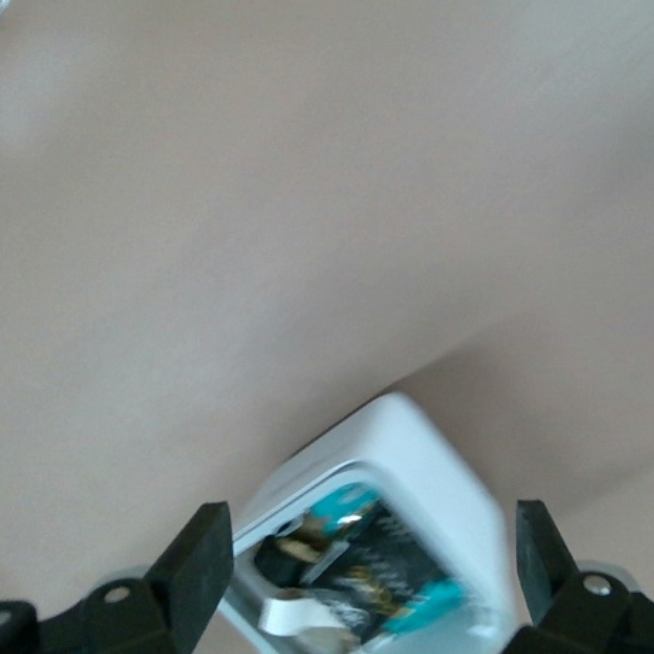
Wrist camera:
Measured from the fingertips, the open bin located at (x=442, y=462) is 22.8 centimeters away.
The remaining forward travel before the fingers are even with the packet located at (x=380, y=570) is 16.8 centimeters.
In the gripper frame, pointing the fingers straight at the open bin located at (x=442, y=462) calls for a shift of 3.6 centimeters right and 6.9 centimeters down.
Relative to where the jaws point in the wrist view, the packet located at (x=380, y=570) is 12.2 centimeters down.
